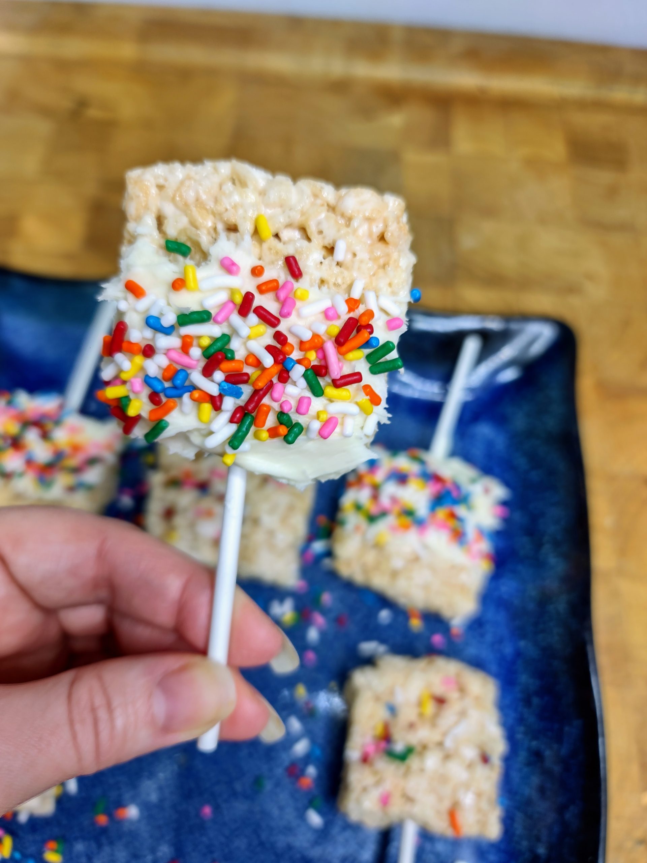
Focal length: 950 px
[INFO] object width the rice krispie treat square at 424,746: 5 centimeters
